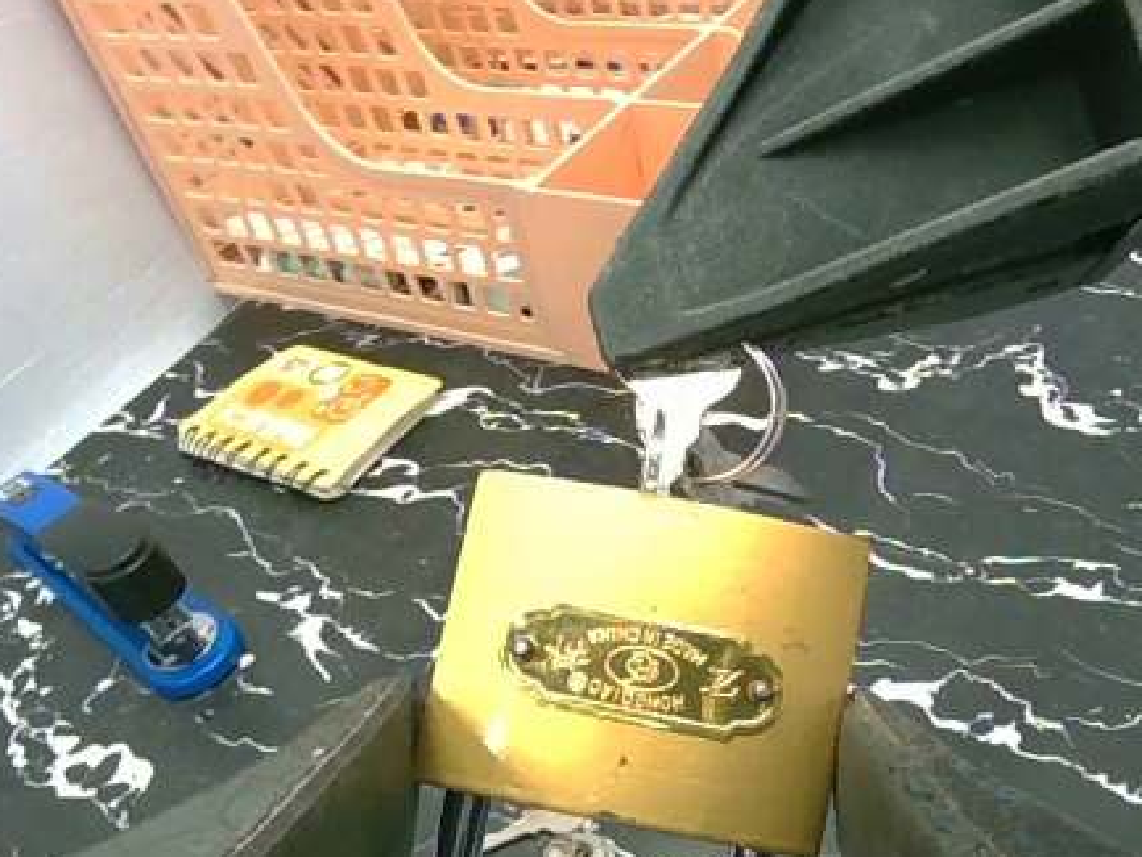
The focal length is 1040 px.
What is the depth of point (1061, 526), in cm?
36.6
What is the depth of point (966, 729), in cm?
31.8
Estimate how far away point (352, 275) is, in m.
0.527
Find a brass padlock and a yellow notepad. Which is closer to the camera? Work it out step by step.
Brass padlock: pixel (647, 650), depth ≈ 13.7 cm
Yellow notepad: pixel (307, 417), depth ≈ 47.3 cm
Depths: 13.7 < 47.3
Closer to the camera: brass padlock
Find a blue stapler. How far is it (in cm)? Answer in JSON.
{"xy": [104, 565], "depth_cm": 35.1}
